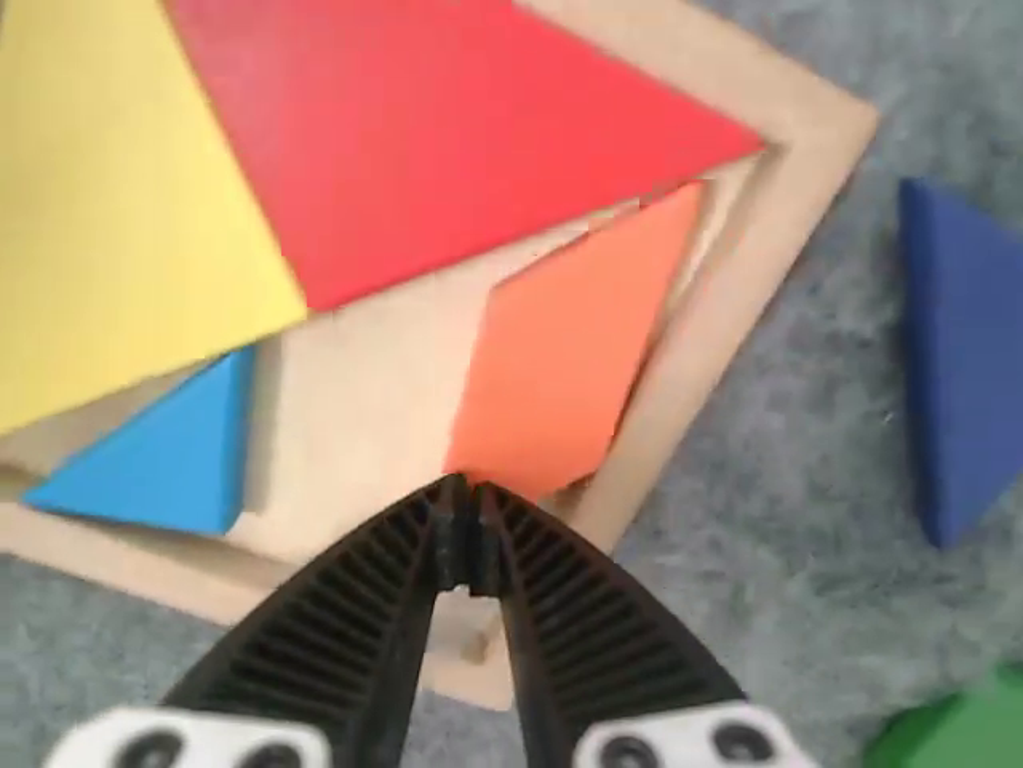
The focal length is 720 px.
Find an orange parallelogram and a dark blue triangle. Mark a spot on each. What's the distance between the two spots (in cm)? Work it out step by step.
Orange parallelogram: at (568, 352), depth ≈ 12.3 cm
Dark blue triangle: at (967, 352), depth ≈ 11.8 cm
Difference in the image plane ≈ 6.4 cm
Depth difference = 12.3 − 11.8 = 0.5 cm
Straight-line distance = √(difference in the image plane² + depth difference²) = √(6.4² + 0.5²) = 6.4 cm
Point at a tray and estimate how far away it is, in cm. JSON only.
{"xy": [800, 208], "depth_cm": 11.2}
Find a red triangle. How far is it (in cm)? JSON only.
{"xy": [446, 130], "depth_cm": 10.7}
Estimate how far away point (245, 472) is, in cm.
13.7
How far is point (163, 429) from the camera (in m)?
0.127
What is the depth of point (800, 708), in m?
0.157
